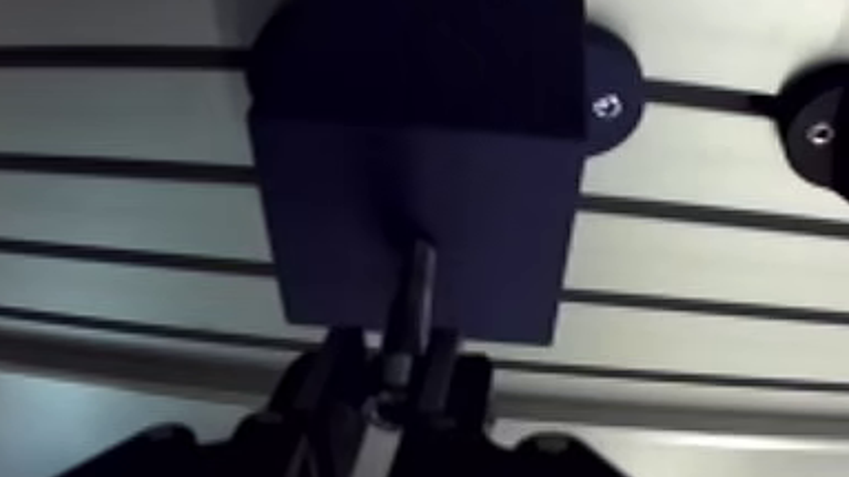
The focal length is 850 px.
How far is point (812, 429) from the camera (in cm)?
39.2
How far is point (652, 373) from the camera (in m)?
0.373
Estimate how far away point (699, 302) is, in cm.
33.6
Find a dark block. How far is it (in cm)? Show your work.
Location: (413, 74)
Opposite edges: (253, 138), (582, 161)
Apparent size = √((582 - 253)² + (161 - 138)²) = 330 px
Physical size ≈ 7.4 cm
Depth = focal length · physical size / apparent size = 850 · 7.4 / 330 = 19.1 cm
